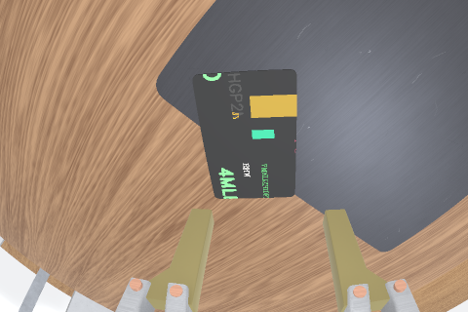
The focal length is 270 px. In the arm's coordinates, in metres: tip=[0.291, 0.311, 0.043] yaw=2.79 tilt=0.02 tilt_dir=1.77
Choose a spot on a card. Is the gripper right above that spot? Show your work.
Card: pixel (249, 132)
Where the gripper would land: (267, 153)
Offset right in the picture ≈ -0.010 m
Offset up in the picture ≈ 0.015 m
Picture right, in the arm's axes = (cos(yaw), sin(yaw)) = (cos(2.79), sin(2.79)) = (-0.939, 0.344)
Picture up, in the arm's axes = (-sin(yaw), cos(yaw)) = (-0.344, -0.939)
Move = offset right × picture right + offset up × picture up = -0.010 × (-0.939, 0.344) + 0.015 × (-0.344, -0.939) = (0.004, -0.018) m
New position = tip + move = (0.291, 0.311) + (0.004, -0.018) = (0.295, 0.293) m
Length of the move = √(0.004² + (-0.018)²) = 0.018 m
Lined up (within 0.02 m)? 0.018 < 0.02, so yes
